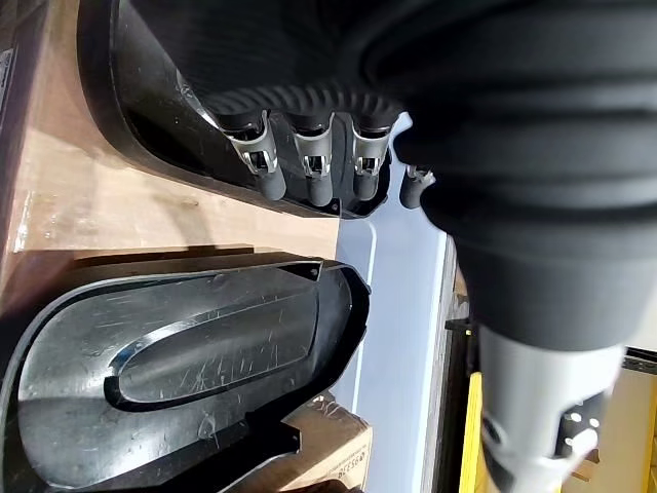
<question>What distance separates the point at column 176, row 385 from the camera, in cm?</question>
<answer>21.3 cm</answer>
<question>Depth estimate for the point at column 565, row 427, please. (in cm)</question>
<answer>6.4 cm</answer>
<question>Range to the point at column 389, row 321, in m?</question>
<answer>0.423 m</answer>
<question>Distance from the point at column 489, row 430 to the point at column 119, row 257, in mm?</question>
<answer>202 mm</answer>
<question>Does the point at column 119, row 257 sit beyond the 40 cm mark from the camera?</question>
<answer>no</answer>
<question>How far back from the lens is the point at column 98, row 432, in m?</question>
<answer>0.177 m</answer>
